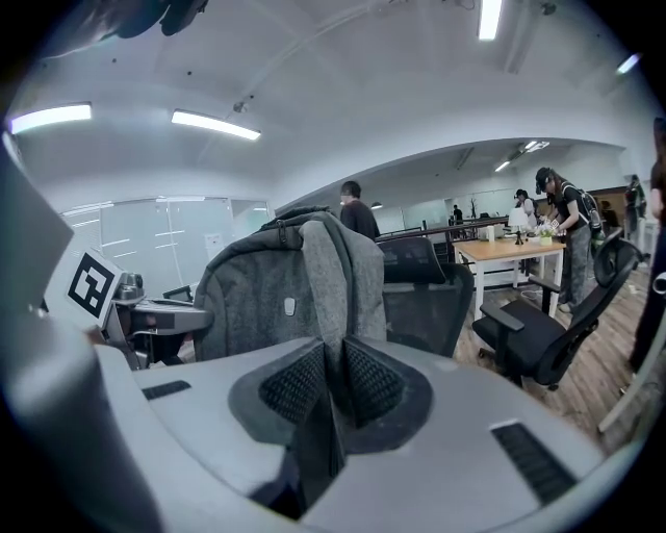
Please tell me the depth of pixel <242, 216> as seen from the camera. 3.24 meters.
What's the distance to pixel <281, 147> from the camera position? 3.45 meters.
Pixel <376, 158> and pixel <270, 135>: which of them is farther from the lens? Pixel <270, 135>.
